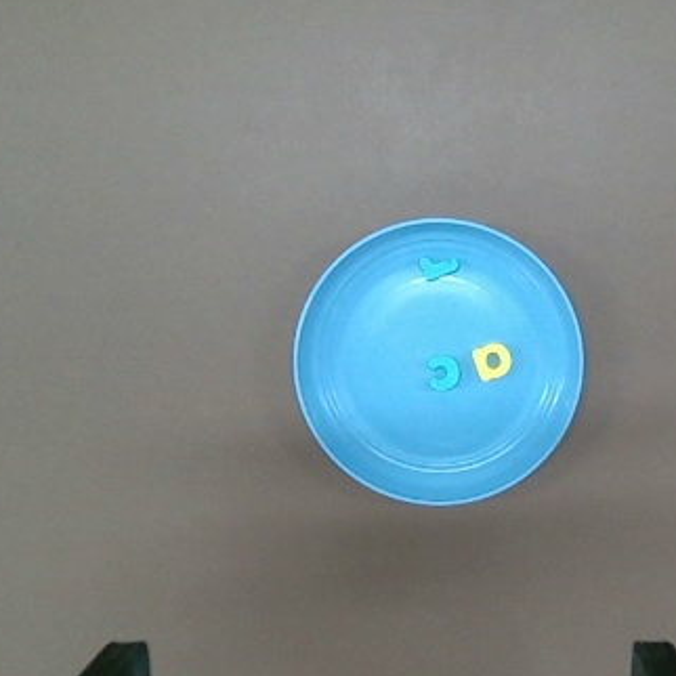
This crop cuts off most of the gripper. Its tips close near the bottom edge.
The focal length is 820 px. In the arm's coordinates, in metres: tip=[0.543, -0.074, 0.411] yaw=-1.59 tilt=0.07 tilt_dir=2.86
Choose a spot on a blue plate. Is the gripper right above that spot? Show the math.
Blue plate: pixel (435, 343)
Spot straight below the gripper: (441, 347)
Offset right in the image ≈ -0.005 m
Offset up in the image ≈ 0.003 m
Image right, in the arm's axes = (cos(yaw), sin(yaw)) = (cos(-1.59), sin(-1.59)) = (-0.019, -1.000)
Image up, in the arm's axes = (-sin(yaw), cos(yaw)) = (1.000, -0.019)
Move = offset right × image right + offset up × image up = -0.005 × (-0.019, -1.000) + 0.003 × (1.000, -0.019) = (0.003, 0.005) m
New position = tip + move = (0.543, -0.074) + (0.003, 0.005) = (0.546, -0.069) m
Length of the move = √(0.003² + 0.005²) = 0.006 m
Lined up (within 0.02 m)? 0.006 < 0.02, so yes
